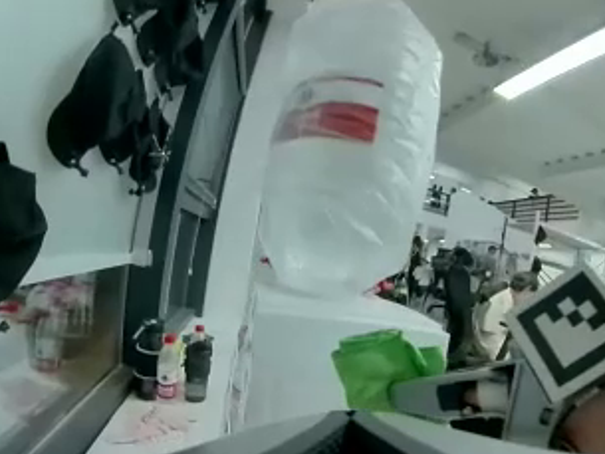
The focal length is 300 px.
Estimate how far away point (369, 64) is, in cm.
38.1
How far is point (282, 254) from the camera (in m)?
0.368
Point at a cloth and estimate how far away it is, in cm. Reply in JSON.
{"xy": [371, 361], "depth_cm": 24.7}
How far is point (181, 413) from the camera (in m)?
0.758
